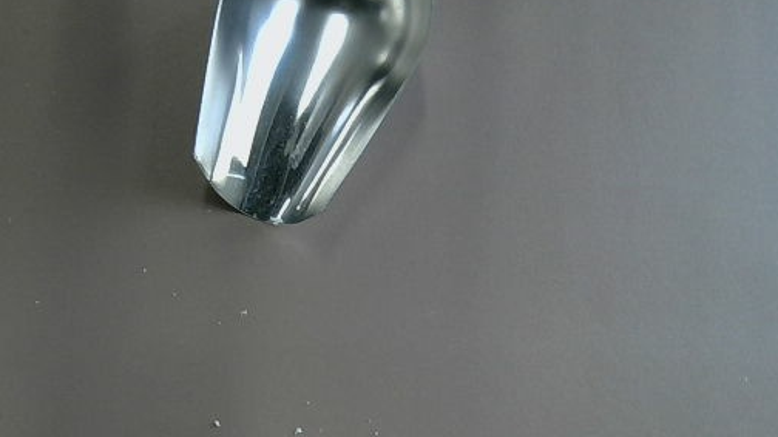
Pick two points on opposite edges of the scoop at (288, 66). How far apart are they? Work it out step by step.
Real size ≈ 9.1 cm
Edge pixels: (209, 51), (400, 89)
Size in pixels = √((400 - 209)² + (89 - 51)²) = 195 px
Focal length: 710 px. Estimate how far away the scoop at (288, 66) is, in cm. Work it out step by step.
Distance = focal length × real size / size in pixels = 710 × 9.1 / 195 = 33.1 cm
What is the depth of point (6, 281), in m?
0.352
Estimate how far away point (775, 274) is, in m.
0.359
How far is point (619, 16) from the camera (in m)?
0.370
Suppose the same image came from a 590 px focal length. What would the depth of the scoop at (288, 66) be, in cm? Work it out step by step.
Distance = focal length × real size / size in pixels = 590 × 9.1 / 195 = 27.5 cm
